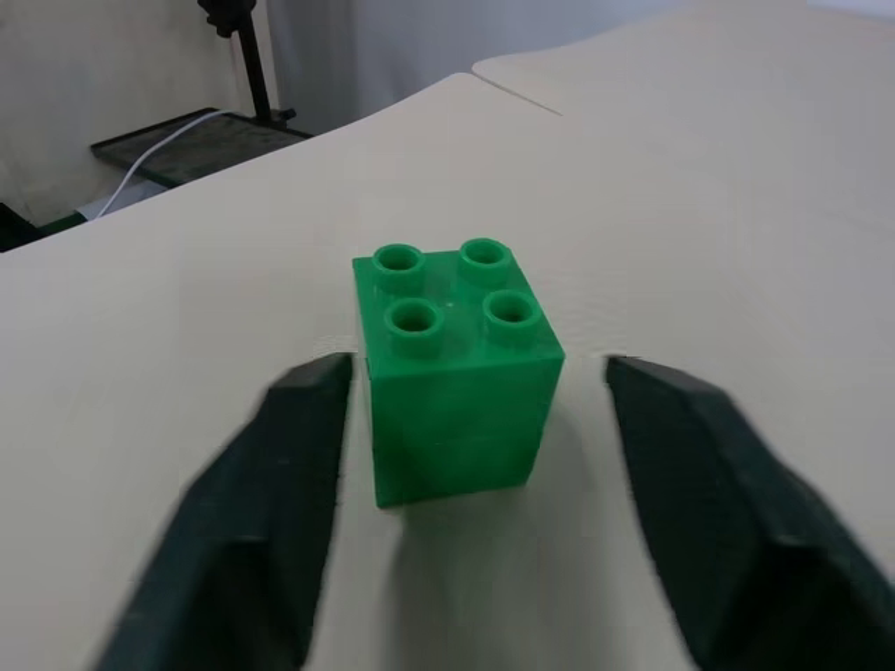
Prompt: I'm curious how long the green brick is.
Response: About 2.1 inches, I think.

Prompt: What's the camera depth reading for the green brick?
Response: It's 3.8 inches away.

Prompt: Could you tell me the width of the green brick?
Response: My estimate is 1.3 inches.

